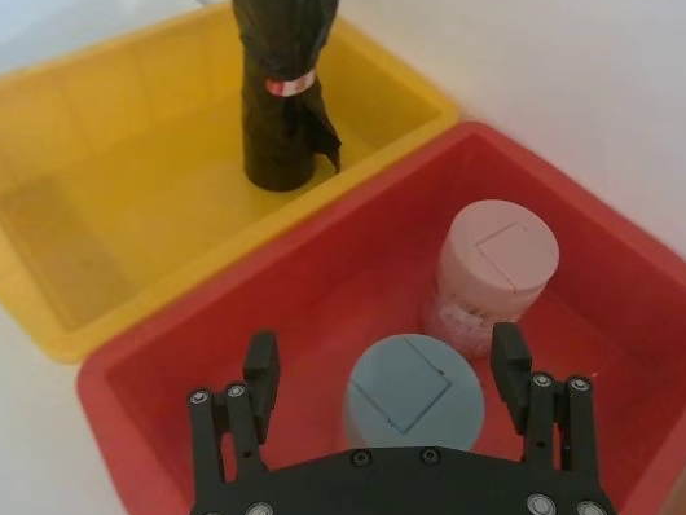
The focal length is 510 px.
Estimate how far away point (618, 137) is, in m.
0.25
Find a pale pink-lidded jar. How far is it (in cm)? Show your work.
Pixel: (495, 258)
Edges: (441, 248), (532, 305)
Size in the image = √((532 − 441)² + (305 − 248)²) = 107 px
Physical size ≈ 4.8 cm
Depth = focal length × physical size ÷ size in the image = 510 × 4.8 ÷ 107 = 22.9 cm
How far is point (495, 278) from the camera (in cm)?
21.4
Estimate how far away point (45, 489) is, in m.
0.22
